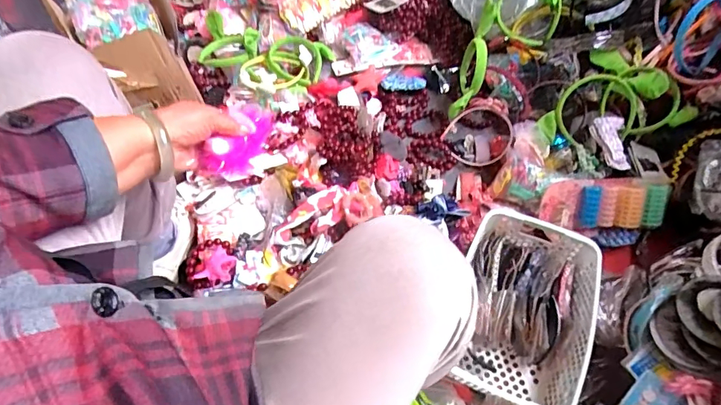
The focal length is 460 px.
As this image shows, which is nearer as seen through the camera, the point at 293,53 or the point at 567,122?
the point at 567,122

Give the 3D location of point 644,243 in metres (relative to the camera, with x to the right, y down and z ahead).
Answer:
(0.512, 0.074, 0.843)

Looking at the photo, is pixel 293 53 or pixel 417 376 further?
pixel 293 53

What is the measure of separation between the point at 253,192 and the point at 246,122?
304 millimetres

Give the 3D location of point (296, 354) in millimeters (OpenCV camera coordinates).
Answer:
(-46, 110, 328)

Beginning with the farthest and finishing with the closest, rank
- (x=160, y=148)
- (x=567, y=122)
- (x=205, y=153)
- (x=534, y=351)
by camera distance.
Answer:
(x=567, y=122) > (x=534, y=351) > (x=205, y=153) > (x=160, y=148)

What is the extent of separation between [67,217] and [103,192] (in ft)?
0.12

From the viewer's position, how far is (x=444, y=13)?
1058mm

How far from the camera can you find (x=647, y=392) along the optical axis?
0.61 meters

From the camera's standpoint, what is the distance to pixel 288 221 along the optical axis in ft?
2.55

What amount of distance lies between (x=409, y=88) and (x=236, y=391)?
80.0 centimetres

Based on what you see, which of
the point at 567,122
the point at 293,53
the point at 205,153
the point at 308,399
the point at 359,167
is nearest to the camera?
the point at 308,399

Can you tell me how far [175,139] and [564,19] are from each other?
831 millimetres

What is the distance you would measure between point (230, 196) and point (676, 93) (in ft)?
2.66

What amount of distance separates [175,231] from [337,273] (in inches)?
21.24

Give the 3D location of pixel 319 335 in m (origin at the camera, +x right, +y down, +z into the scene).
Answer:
(-0.030, 0.096, 0.325)

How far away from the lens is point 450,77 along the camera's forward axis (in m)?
1.06

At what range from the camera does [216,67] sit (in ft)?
3.38

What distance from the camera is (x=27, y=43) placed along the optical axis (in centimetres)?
47.0

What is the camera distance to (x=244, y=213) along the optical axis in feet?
2.71

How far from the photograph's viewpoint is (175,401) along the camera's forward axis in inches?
9.31

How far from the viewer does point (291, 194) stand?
0.86m

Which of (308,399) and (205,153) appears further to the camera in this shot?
(205,153)
